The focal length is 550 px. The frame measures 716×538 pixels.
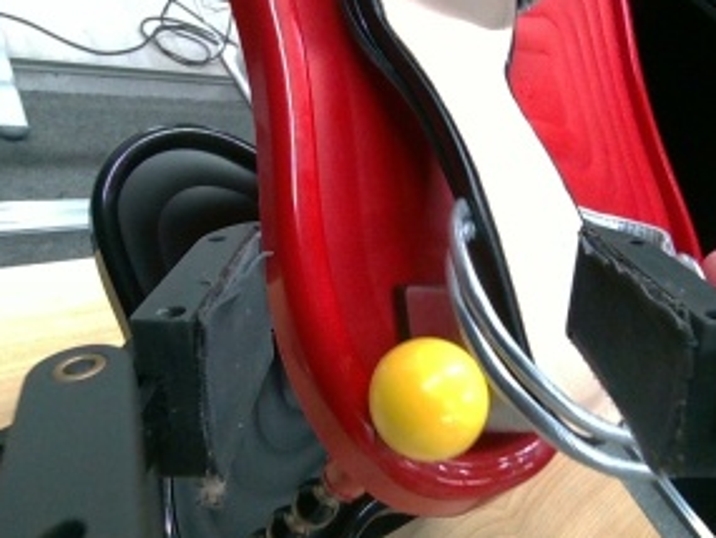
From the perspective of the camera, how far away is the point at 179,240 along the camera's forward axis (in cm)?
33.7

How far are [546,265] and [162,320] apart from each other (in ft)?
0.362

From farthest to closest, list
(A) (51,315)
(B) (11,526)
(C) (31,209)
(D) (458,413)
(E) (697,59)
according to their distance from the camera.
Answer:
1. (C) (31,209)
2. (E) (697,59)
3. (A) (51,315)
4. (D) (458,413)
5. (B) (11,526)

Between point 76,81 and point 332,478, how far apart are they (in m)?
1.762

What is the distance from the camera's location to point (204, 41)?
80.38 inches

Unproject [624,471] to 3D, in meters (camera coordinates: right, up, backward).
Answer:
(0.051, -0.039, -0.101)

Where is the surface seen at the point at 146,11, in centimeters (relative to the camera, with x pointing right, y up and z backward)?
(-75.4, 92.5, -199.6)

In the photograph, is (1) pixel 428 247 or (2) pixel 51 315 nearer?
(1) pixel 428 247

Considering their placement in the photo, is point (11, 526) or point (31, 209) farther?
point (31, 209)

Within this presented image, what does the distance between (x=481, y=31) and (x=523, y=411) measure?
0.496 ft

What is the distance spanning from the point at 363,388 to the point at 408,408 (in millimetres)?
22

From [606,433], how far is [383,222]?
0.100m

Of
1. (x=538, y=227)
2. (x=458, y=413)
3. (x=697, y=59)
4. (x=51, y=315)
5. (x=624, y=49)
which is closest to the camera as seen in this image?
(x=458, y=413)

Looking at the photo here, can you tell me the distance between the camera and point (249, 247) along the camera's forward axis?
0.324ft

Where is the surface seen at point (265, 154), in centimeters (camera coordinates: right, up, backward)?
(-2.7, 3.4, -16.5)

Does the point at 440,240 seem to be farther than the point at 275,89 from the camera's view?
Yes

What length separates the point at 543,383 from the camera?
0.354 ft

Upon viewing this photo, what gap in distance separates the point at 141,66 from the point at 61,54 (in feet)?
0.743

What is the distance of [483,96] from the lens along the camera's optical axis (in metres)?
0.173

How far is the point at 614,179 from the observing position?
0.929ft

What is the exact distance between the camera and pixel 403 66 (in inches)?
6.53

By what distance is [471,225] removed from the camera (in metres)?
0.144

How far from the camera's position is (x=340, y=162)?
0.578 feet
